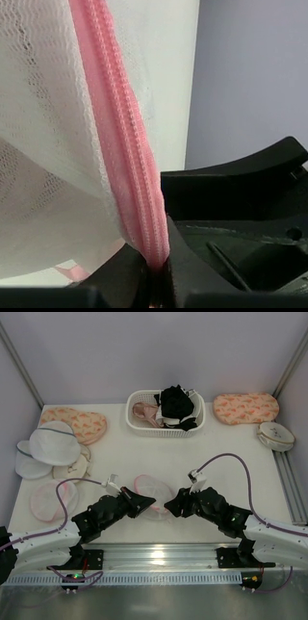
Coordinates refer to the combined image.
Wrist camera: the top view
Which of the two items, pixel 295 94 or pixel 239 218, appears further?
pixel 295 94

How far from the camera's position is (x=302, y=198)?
0.768 feet

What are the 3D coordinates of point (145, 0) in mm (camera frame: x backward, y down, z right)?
(-446, -175, -9)

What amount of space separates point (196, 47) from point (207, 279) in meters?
0.724

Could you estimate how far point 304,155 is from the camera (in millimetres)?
245

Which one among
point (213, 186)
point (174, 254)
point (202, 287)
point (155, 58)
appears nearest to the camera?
point (202, 287)

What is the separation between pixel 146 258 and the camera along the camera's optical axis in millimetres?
106

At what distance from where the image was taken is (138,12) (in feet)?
1.402

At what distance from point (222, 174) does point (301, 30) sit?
1.869 ft

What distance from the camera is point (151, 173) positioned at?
107 mm

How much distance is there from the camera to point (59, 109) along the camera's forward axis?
0.390ft

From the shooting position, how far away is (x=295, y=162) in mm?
245

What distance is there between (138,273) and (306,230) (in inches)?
5.24

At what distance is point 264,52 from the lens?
723 mm

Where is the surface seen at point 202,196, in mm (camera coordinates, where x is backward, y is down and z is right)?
(-236, 26, 31)

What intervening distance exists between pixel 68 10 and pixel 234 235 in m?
0.136

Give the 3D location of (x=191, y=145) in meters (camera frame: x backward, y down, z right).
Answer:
(-0.783, -0.016, 0.077)

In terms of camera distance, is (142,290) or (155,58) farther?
(155,58)

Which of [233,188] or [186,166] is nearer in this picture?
[233,188]

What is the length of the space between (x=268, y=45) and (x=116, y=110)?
27.08 inches

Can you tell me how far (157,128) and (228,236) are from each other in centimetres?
34.9

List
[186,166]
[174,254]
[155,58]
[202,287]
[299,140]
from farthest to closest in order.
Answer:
[186,166] → [299,140] → [155,58] → [174,254] → [202,287]

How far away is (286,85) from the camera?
71.3cm
